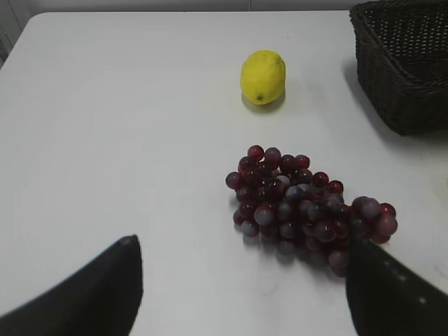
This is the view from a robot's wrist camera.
How far is the grapes at <309, 214> beyond where the jaws currently end, along the gripper axis in millimeters? Leave out the unit.
=> 185
State the lateral offset of the grapes at <309, 214> with respect to the gripper tips. Give it in millimeters.
=> right: 60
